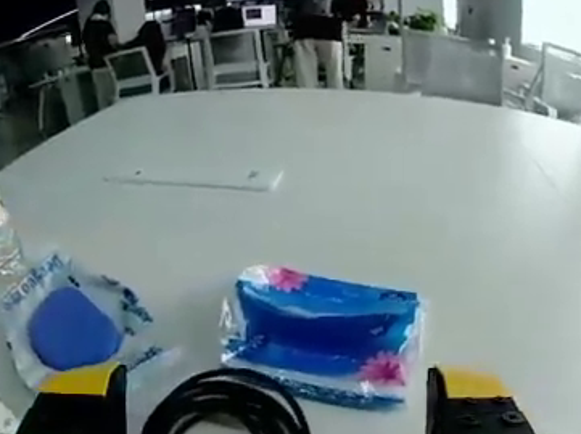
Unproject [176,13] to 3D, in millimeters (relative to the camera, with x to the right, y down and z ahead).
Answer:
(-1198, -2223, 3055)

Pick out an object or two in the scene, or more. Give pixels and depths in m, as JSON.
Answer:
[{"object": "white power strip", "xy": [195, 176], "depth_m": 0.484}, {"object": "blue tissue pack", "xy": [325, 331], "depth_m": 0.224}]

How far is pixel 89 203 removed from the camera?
439mm

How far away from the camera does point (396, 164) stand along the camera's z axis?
0.49 meters

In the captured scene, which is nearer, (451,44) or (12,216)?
(12,216)

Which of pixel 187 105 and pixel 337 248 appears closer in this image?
pixel 337 248

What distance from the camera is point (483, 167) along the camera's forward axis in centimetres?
47.9

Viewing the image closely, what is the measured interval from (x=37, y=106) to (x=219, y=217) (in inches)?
205.23

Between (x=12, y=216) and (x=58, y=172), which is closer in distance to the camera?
(x=12, y=216)

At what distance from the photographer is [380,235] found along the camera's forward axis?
34.9cm

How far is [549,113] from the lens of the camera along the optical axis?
3.843 ft

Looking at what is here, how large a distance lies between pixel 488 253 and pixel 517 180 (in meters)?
0.21

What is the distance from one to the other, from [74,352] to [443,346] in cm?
28.8

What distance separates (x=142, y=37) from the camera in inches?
105.57

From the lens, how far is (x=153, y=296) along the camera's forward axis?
285 mm

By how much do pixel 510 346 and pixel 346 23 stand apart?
2.75 metres

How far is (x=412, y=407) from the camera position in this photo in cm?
19.0

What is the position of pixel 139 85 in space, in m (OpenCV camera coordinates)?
(-1.373, -1.220, 2.741)
